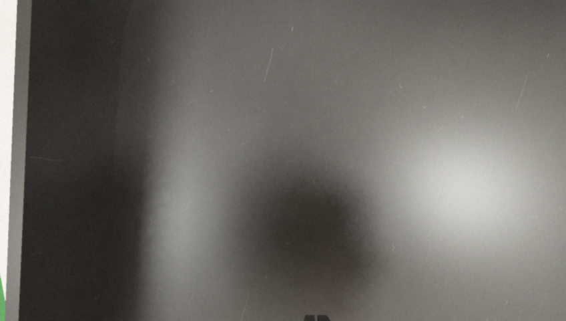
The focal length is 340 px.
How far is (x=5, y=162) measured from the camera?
14.0 cm

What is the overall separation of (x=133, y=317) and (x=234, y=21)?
0.413ft

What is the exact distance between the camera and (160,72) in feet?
0.439

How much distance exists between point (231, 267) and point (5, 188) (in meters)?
0.099

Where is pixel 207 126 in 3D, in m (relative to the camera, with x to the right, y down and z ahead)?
(-0.030, -0.013, 0.135)

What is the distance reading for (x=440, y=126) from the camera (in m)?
0.134

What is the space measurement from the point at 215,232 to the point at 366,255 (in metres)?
0.061

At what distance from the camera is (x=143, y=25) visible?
0.132 metres

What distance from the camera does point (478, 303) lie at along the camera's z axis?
0.140 m

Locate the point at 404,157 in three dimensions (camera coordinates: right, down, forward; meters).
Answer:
(0.047, -0.001, 0.135)

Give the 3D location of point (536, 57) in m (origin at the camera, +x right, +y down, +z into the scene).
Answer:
(0.097, -0.039, 0.131)

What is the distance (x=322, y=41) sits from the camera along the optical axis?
0.132 m

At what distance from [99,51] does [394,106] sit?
0.108 m

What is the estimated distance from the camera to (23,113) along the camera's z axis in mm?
89

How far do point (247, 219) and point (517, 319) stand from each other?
11.7 cm

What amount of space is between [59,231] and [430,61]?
142 millimetres

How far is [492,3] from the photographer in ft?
0.426

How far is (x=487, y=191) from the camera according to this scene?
0.136 m
